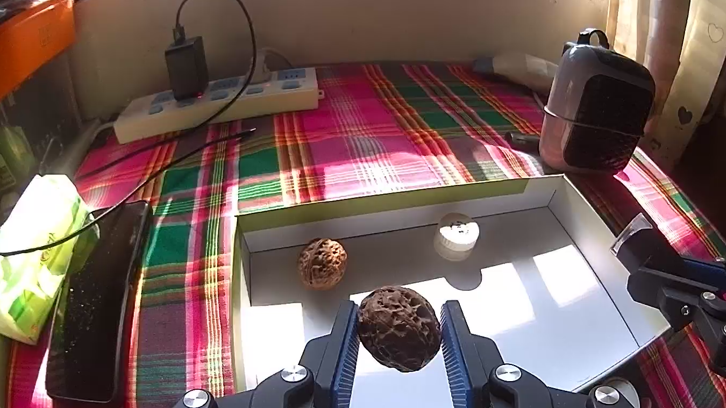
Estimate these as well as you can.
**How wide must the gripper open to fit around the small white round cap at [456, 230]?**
Approx. 2.6 cm

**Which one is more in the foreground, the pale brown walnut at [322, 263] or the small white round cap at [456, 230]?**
The pale brown walnut

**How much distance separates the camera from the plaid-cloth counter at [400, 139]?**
Approx. 31.4 cm

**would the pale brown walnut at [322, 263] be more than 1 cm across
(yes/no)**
Yes

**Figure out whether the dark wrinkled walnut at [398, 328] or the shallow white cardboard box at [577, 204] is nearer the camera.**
The dark wrinkled walnut

